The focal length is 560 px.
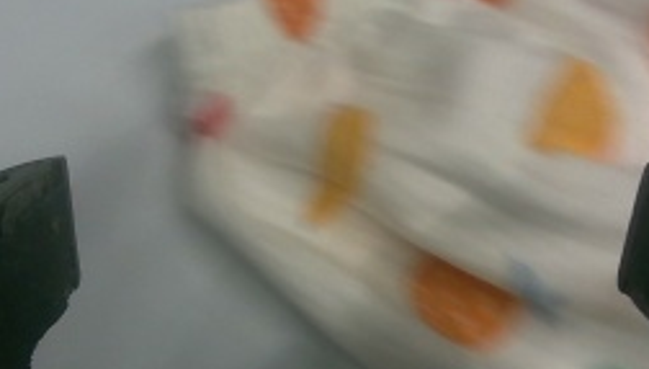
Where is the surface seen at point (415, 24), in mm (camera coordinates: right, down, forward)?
(24, -43, 150)

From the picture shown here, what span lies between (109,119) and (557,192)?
4.43 inches

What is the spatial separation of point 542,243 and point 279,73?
0.077 metres

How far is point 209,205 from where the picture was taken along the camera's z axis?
0.139m

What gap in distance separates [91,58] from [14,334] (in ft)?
0.317

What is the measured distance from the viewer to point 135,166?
14.0 centimetres

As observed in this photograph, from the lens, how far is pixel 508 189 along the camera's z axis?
0.132m

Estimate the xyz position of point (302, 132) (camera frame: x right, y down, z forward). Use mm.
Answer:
(-6, -13, 140)

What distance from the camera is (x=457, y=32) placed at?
147 mm

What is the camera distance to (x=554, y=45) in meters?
0.149

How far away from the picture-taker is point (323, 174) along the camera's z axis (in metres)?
0.138

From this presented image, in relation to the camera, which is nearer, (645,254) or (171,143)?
(645,254)

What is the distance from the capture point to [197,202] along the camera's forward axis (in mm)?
139

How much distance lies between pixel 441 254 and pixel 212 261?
0.179ft

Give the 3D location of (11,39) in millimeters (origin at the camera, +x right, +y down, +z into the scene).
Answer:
(-86, -40, 148)

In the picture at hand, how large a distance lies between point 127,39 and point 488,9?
100 mm

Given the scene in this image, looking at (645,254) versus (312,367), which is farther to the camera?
(312,367)

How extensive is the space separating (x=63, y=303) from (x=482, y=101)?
0.339ft

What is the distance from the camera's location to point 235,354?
0.421ft

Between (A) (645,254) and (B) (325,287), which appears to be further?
(B) (325,287)

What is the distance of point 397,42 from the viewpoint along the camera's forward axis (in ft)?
0.487
